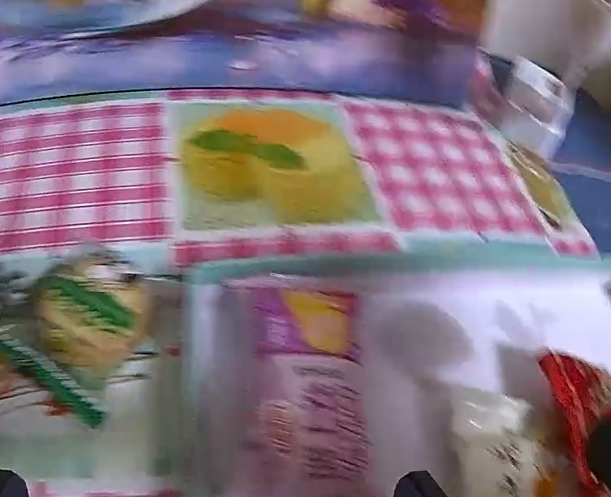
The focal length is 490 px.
camera-to-pixel (x=247, y=22) distance (cm): 30.6
pixel (x=580, y=184) distance to camera (cm): 36.6
pixel (x=544, y=404) depth value (cm): 22.9
pixel (x=368, y=468) → pixel (x=247, y=22) length (cm): 28.0
Euclidean pixel (x=580, y=184)–pixel (x=544, y=404) (cm): 22.1
pixel (x=273, y=168) depth (from camera) (cm): 29.0
pixel (x=46, y=17) observed depth (cm): 26.6
